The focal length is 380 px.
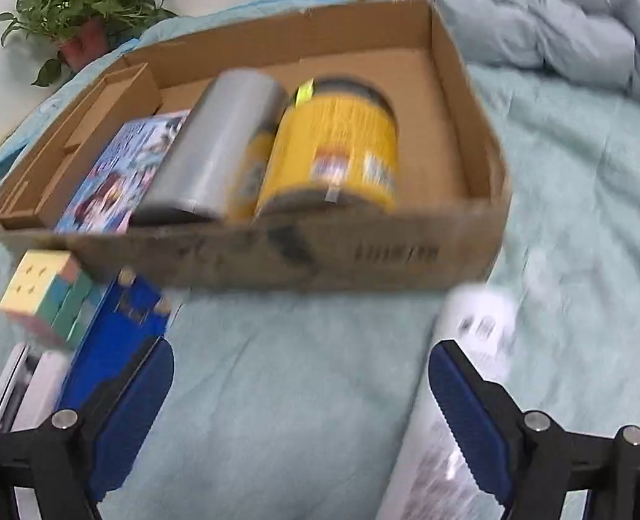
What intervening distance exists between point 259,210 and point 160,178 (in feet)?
0.234

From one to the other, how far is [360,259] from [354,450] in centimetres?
10.3

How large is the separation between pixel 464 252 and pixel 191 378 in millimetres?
177

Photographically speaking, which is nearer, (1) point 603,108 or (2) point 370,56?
(1) point 603,108

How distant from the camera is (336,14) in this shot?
1.369 feet

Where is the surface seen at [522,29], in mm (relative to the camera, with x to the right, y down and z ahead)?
(259, -280, 355)

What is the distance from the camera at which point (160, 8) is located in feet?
2.737

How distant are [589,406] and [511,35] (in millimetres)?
423

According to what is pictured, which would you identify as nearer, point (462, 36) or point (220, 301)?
point (220, 301)

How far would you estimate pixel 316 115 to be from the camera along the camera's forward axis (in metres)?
0.214

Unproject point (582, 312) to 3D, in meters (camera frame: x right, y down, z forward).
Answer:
(0.165, 0.036, 0.194)

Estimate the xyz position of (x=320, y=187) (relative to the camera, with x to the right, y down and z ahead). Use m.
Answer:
(0.000, -0.035, 0.180)

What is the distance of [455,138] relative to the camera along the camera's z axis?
300 millimetres

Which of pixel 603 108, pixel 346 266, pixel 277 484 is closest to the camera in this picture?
pixel 277 484

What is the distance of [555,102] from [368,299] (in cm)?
31.7

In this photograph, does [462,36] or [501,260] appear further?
[462,36]

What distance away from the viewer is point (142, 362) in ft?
0.293

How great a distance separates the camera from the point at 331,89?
227 mm

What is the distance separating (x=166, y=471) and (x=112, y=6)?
3.313ft

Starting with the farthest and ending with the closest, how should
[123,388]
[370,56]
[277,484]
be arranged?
[370,56] > [277,484] > [123,388]

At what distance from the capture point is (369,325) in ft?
0.730

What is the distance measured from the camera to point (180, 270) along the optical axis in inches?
9.34

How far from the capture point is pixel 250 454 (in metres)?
0.184
